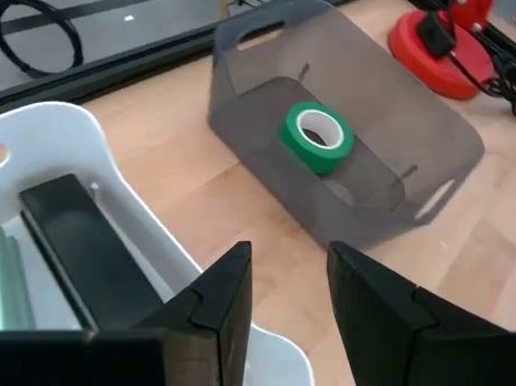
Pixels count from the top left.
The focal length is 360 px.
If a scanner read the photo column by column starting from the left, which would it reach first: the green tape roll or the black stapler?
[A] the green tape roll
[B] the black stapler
B
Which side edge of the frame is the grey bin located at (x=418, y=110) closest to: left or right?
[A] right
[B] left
A
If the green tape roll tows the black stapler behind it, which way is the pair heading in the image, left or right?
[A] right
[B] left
A
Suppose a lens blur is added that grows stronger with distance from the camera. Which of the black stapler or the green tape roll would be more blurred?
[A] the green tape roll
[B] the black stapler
A
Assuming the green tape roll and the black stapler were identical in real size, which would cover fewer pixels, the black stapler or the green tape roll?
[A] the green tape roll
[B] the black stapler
A
